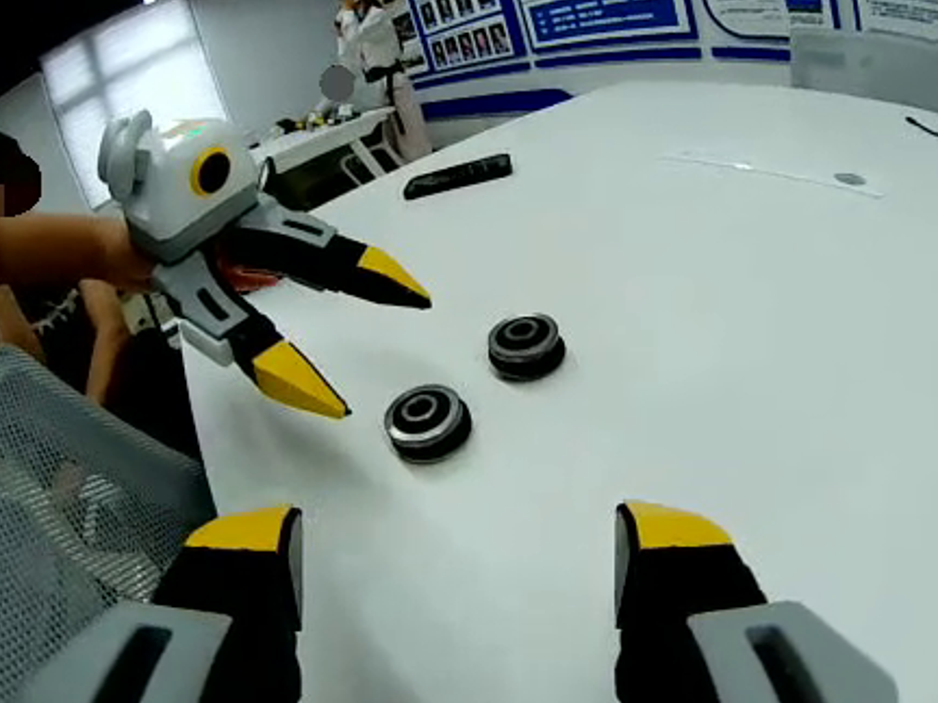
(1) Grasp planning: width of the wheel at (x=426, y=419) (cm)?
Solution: approximately 4.1 cm
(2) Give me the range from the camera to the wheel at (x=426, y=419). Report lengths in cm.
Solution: approximately 22.2 cm
